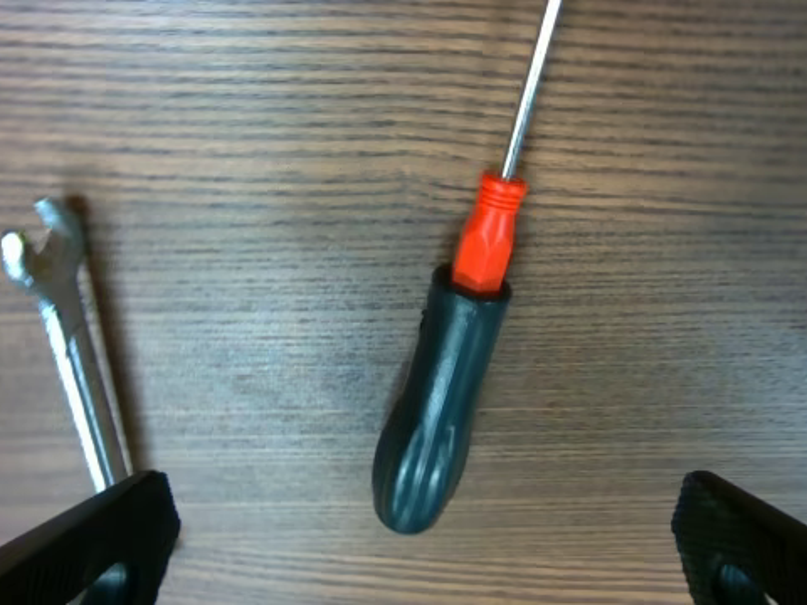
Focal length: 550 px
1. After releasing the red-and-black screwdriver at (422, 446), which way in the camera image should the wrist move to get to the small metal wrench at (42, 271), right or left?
left
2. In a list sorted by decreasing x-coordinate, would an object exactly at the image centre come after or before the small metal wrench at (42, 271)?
before
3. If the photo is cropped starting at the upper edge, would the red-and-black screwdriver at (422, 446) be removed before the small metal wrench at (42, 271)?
no
